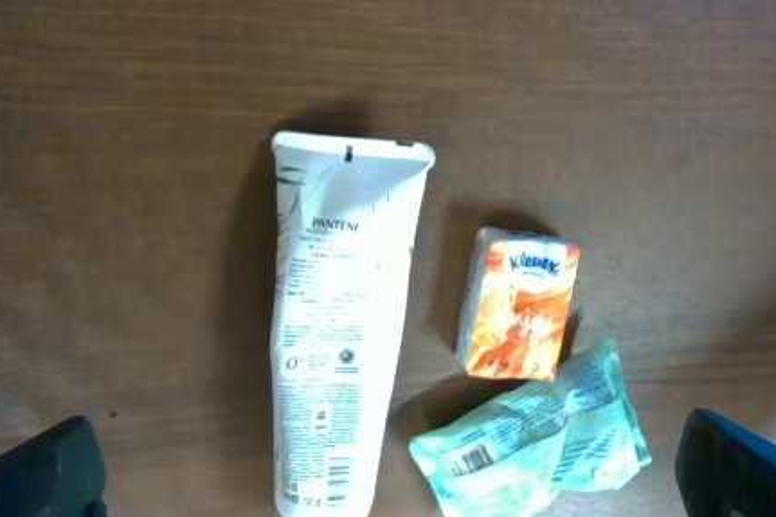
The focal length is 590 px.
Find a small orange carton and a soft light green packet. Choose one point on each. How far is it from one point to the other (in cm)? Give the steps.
Small orange carton: pixel (523, 272), depth: about 29.3 cm
Soft light green packet: pixel (550, 438), depth: about 31.1 cm
Offset across the image: about 9.1 cm
Depth offset = 31.1 - 29.3 = 1.8 cm
Distance = sqrt(offset across the image^2 + depth offset^2) = sqrt(9.1^2 + 1.8^2) = 9.3 cm
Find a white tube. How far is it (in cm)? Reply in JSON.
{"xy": [350, 181], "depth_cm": 26.3}
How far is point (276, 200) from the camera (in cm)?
28.4
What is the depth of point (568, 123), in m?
0.309
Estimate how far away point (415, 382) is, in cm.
32.4
